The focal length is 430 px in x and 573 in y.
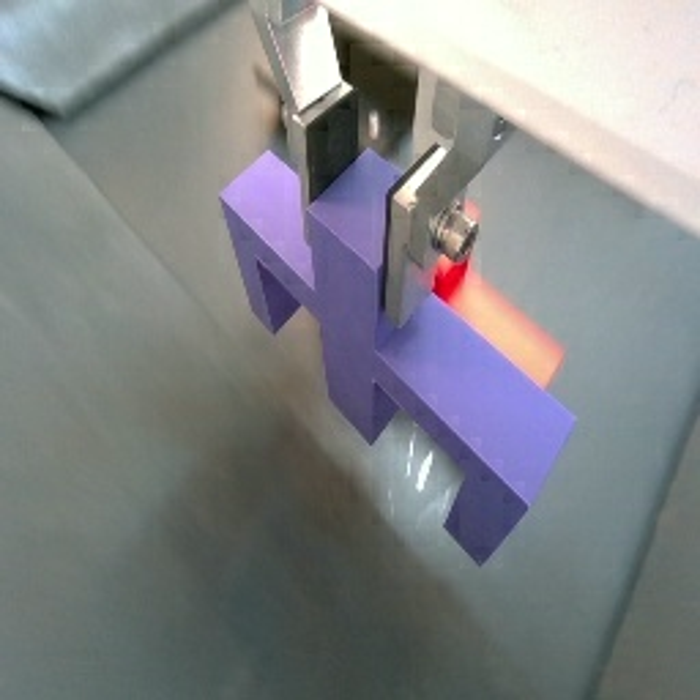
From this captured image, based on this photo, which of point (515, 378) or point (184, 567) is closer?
point (515, 378)

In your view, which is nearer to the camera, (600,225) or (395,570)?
(395,570)

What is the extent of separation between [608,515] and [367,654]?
171 mm

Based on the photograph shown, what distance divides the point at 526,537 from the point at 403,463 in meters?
0.08

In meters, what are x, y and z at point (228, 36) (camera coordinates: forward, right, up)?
(0.472, -0.127, 0.262)

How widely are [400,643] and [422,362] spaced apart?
14.5 centimetres

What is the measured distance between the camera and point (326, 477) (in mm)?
272

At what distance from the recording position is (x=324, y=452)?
28.3 cm

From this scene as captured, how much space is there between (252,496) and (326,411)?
0.09 m

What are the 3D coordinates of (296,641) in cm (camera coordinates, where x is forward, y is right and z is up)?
(17.2, -1.8, -8.9)

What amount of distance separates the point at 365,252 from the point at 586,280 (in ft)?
0.90

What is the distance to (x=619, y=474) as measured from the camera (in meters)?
0.27

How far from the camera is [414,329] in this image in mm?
156

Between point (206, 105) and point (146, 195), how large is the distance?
101 mm

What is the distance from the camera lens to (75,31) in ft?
1.37

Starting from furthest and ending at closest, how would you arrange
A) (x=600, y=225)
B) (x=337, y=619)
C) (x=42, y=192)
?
(x=600, y=225)
(x=42, y=192)
(x=337, y=619)

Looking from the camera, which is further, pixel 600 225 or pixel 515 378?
pixel 600 225

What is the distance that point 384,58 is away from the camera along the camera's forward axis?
37.5 cm

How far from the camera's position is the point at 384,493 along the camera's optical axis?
0.887ft

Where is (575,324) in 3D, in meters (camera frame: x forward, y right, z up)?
(0.316, 0.174, 0.014)

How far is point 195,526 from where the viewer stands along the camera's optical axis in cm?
18.5

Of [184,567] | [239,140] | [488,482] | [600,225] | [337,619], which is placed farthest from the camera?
[239,140]

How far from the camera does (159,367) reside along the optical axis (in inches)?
9.74
